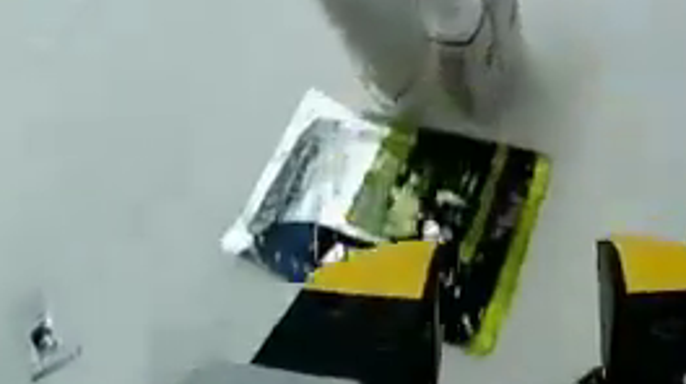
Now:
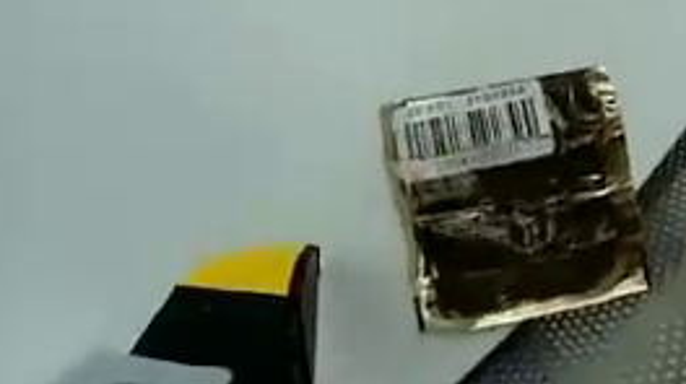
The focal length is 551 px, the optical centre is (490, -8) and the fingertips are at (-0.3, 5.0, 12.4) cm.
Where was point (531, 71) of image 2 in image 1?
[570, 380]
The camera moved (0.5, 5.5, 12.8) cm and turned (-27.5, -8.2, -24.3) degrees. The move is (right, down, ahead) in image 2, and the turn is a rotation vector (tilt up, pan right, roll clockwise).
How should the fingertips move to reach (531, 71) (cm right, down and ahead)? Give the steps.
Same point in image 1: (570, 380)
Lens distortion: too large to triangulate
Estimated depth ~ 14.7 cm
Right of the camera = (x - centre x) * depth / focal length = (531 - 490) * 14.7 / 551 = 1.1 cm
Down from the camera = (y - centre y) * depth / focal length = (71 - (-8)) * 14.7 / 551 = 2.1 cm
Offset = (right, down, depth) - fingertips = (1.1, 2.1, 14.7) - (-0.3, 5.0, 12.4) = (1.4, -2.9, 2.3) cm
Between the fingers? no
